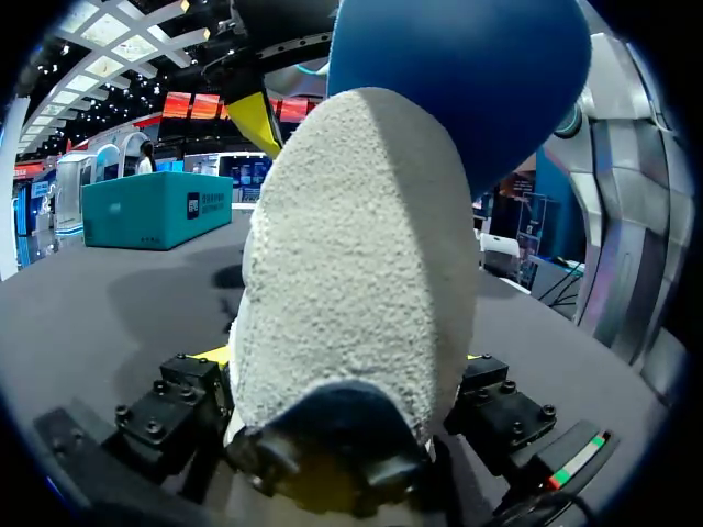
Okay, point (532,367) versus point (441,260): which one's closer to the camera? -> The nearer one is point (441,260).
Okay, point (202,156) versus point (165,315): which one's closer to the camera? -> The nearer one is point (165,315).
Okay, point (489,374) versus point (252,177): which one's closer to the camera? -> The nearer one is point (489,374).
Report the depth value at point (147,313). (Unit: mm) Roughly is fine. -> About 150 millimeters from the camera.
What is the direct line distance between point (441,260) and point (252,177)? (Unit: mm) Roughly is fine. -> About 5314 millimeters apart.
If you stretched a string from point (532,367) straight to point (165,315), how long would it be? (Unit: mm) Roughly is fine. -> Roughly 316 millimeters.
